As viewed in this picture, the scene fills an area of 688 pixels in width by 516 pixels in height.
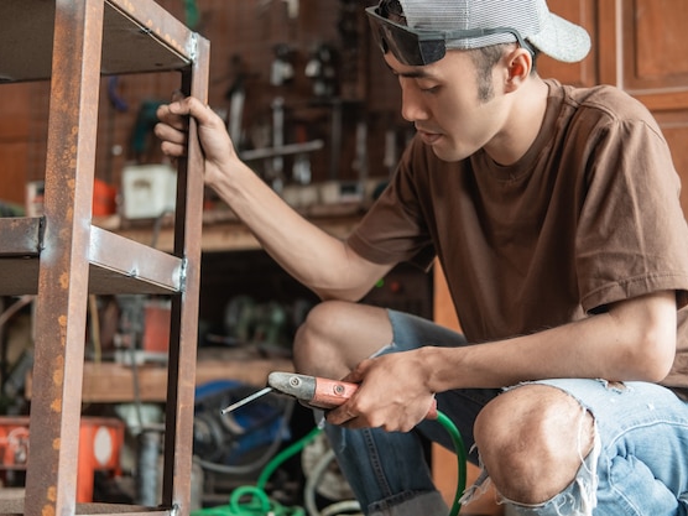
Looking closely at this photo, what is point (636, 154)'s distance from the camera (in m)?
1.40

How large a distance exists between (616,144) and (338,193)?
2.14m

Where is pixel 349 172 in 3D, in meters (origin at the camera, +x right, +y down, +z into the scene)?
(0.02, -0.37, 4.12)

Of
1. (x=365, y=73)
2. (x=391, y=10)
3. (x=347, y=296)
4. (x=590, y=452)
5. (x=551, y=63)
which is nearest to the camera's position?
(x=590, y=452)

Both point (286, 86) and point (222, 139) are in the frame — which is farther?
point (286, 86)

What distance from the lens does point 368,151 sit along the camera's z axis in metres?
4.09

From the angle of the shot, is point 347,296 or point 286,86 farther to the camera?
point 286,86

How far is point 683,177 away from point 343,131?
1864mm

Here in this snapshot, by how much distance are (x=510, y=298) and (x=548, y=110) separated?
1.09ft

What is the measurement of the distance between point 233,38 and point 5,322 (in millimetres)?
1624

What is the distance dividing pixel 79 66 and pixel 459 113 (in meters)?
0.62

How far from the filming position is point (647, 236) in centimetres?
135

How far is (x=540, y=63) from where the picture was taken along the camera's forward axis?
2694mm

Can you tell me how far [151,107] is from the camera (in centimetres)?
426

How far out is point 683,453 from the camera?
1452mm

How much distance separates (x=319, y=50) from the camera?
3.99 metres

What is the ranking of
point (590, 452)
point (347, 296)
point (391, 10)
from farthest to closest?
1. point (347, 296)
2. point (391, 10)
3. point (590, 452)

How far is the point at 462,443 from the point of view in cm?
167

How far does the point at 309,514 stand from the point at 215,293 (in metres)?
1.57

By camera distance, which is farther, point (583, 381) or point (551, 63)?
point (551, 63)

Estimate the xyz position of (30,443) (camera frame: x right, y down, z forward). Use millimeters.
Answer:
(-378, 224, 1144)

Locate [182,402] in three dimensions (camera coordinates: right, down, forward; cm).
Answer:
(-25, 23, 149)

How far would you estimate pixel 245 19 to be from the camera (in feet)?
14.3
